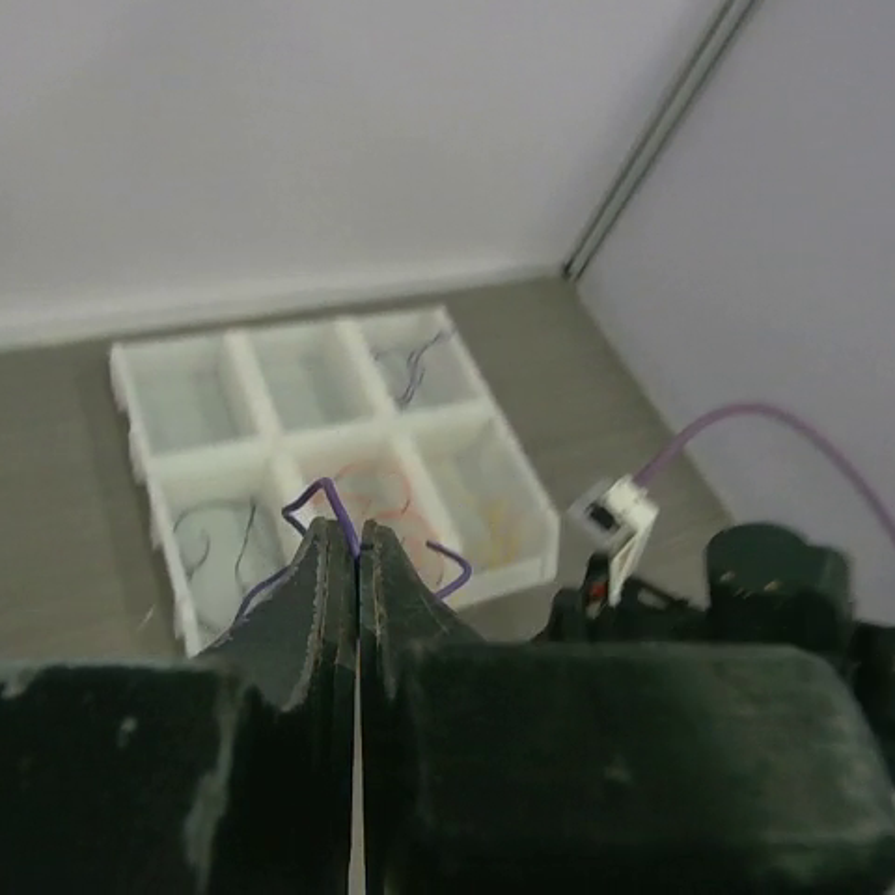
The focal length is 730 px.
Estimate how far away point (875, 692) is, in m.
0.383
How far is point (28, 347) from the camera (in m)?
0.766
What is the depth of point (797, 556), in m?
0.385
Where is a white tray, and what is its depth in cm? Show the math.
Pixel: (375, 401)
Edge pixels: (150, 499), (513, 436)
Apparent size = √((513 − 150)² + (499 − 436)²) = 368 px
Physical size ≈ 36.1 cm
Distance from the camera = focal length × physical size / apparent size = 730 × 36.1 / 368 = 71.6 cm
